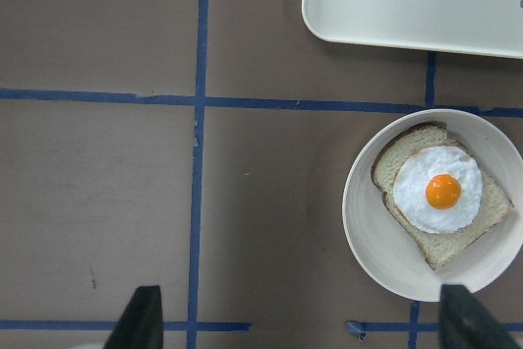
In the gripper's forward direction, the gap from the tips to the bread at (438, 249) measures 31 cm.
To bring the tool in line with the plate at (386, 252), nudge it right.
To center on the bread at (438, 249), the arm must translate right.
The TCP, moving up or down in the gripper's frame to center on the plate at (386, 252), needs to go 10 cm down.
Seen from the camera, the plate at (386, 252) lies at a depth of 48 cm.
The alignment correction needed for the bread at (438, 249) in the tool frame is 17 cm right and 10 cm down.
